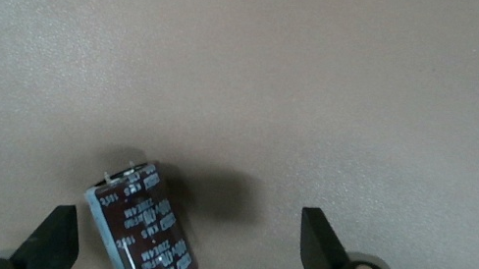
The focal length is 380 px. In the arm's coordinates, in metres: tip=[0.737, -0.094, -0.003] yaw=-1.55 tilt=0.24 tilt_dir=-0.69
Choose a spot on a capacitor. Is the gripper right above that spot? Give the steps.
Capacitor: at (143, 233)
Spot straight below the gripper: (189, 228)
Offset right in the image: about -0.019 m
Offset up in the image: about 0.006 m
Image right, in the arm's axes = (cos(yaw), sin(yaw)) = (cos(-1.55), sin(-1.55)) = (0.021, -1.000)
Image up, in the arm's axes = (-sin(yaw), cos(yaw)) = (1.000, 0.021)
Move = offset right * image right + offset up * image up = -0.019 * (0.021, -1.000) + 0.006 * (1.000, 0.021) = (0.006, 0.019) m
Goal = tip + move = (0.737, -0.094) + (0.006, 0.019) = (0.743, -0.075) m
Length of the move = sqrt(0.006^2 + 0.019^2) = 0.01992 m
Lined up (within 0.02 m)? 0.01992 < 0.02, so yes
